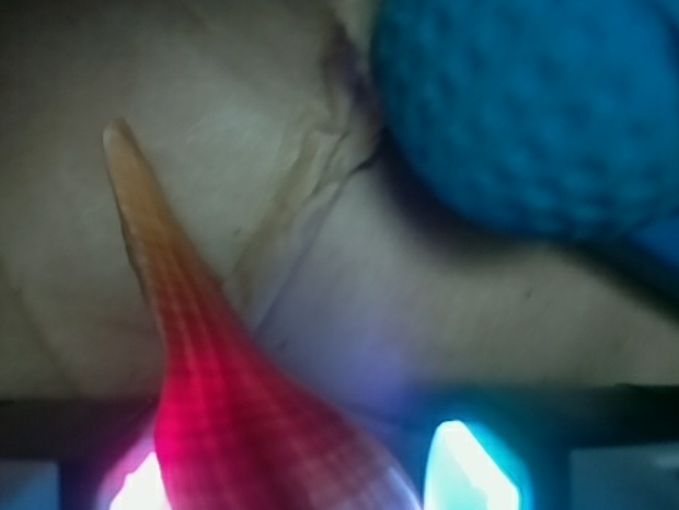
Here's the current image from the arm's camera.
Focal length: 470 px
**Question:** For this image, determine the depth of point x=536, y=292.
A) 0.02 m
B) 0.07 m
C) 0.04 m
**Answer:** B

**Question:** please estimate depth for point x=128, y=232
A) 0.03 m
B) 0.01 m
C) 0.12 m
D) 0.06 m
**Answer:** D

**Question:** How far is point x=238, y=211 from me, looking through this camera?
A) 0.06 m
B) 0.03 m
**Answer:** A

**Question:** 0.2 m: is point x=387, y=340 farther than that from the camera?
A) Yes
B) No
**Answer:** B

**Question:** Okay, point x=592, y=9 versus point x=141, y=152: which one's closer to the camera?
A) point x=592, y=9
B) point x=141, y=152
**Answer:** A

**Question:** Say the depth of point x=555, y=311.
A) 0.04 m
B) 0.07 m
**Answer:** B

